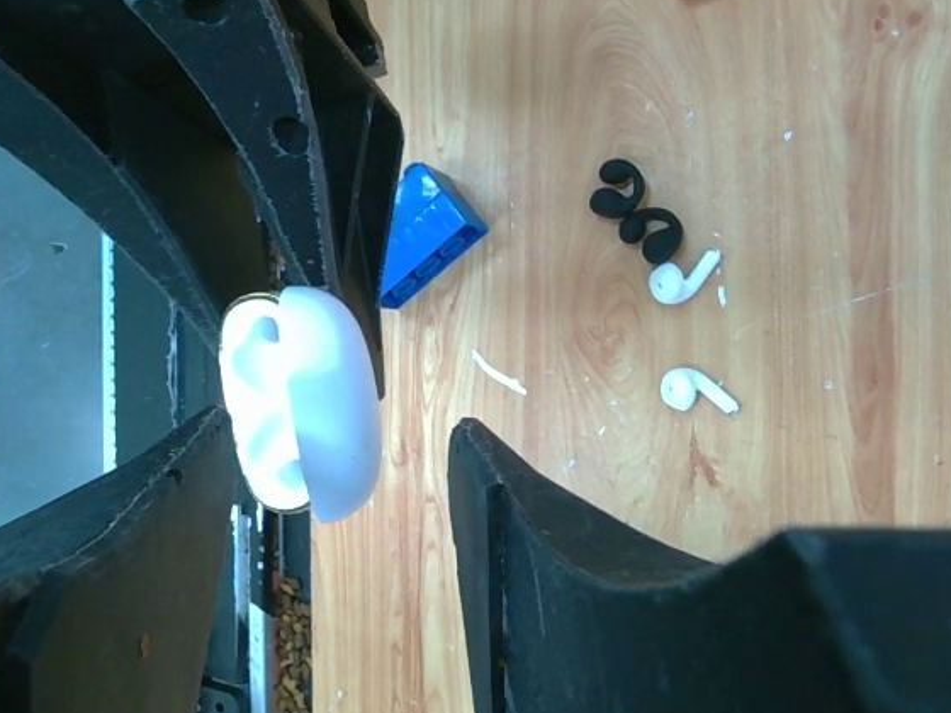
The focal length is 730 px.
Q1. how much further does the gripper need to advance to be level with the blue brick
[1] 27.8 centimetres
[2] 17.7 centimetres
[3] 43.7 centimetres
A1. [2] 17.7 centimetres

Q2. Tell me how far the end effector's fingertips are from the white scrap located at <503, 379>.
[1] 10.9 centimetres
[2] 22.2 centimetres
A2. [2] 22.2 centimetres

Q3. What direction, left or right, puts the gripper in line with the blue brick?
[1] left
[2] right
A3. [2] right

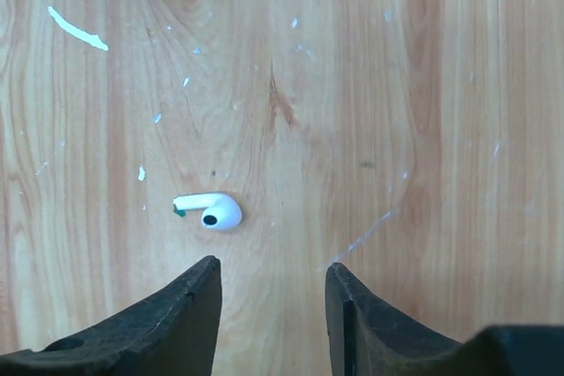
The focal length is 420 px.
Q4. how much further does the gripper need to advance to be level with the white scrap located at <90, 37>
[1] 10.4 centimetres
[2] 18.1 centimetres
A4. [1] 10.4 centimetres

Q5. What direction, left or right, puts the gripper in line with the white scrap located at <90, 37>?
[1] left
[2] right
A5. [1] left

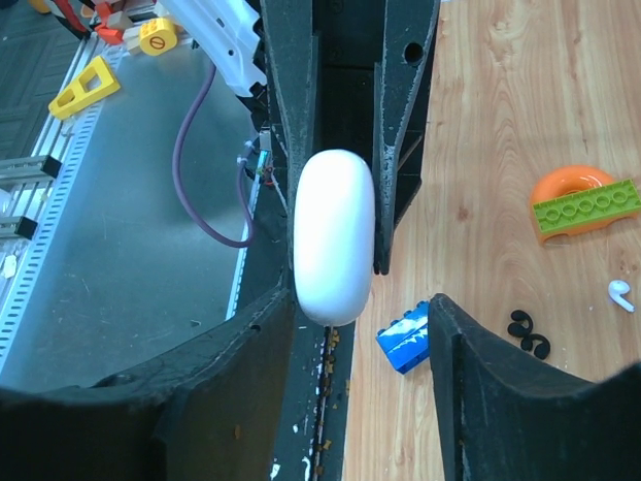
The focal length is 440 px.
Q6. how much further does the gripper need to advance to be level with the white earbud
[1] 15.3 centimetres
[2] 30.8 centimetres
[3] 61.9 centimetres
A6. [1] 15.3 centimetres

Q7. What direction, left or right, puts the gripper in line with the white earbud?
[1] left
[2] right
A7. [2] right

